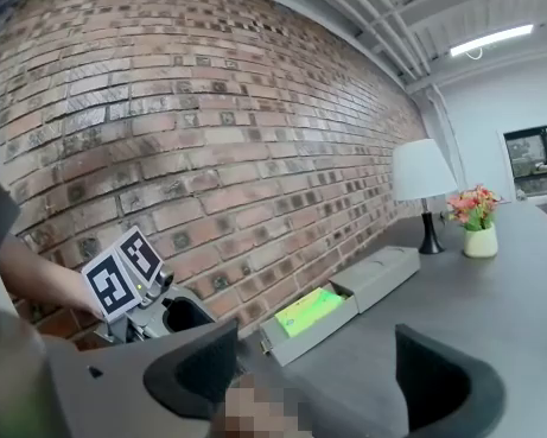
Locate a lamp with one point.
(423, 183)

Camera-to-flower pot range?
About 28.0 centimetres from the camera.

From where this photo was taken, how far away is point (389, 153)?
That's 113.6 centimetres.

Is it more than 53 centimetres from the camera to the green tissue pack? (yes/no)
no

